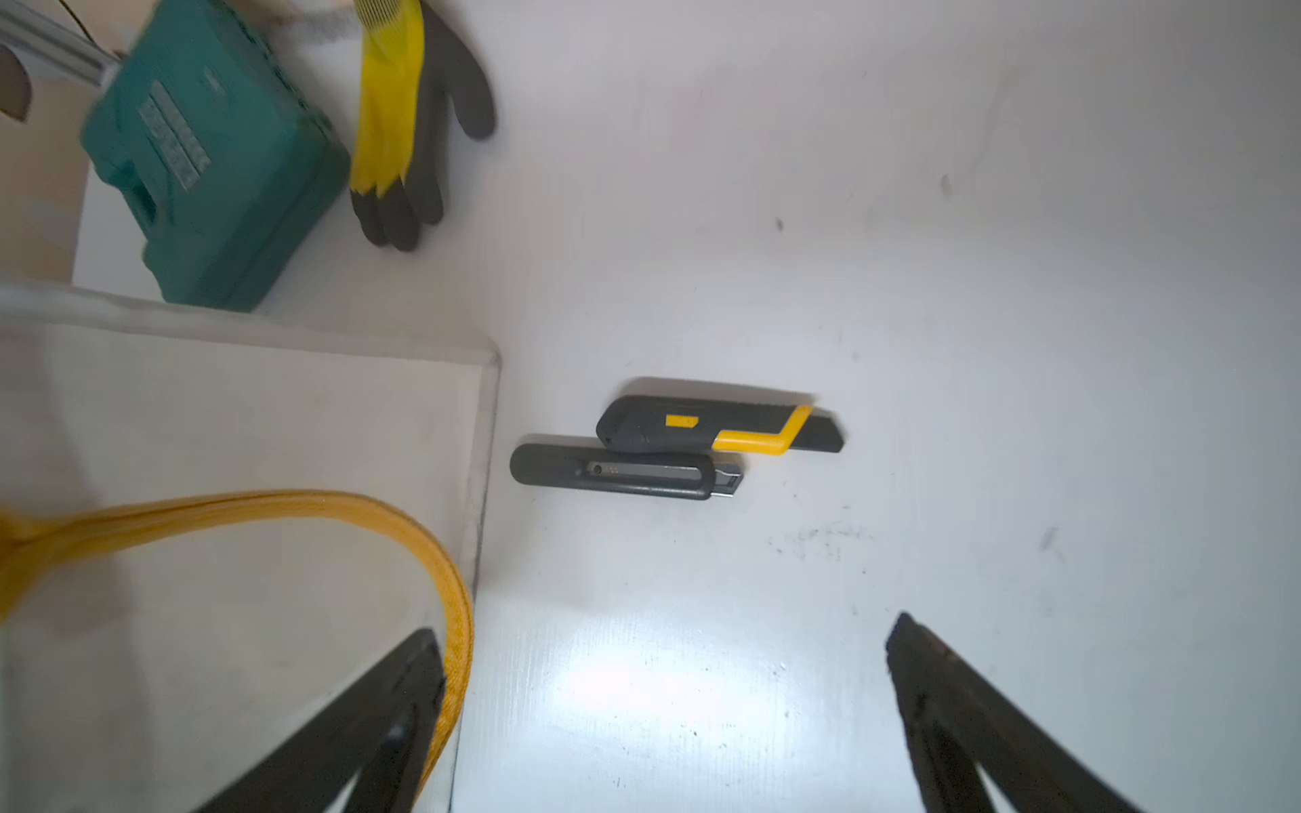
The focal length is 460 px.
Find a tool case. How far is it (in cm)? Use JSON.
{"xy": [211, 154], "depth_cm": 37.7}
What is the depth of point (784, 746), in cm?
27.0
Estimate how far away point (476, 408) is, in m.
0.34
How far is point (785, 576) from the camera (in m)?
0.28
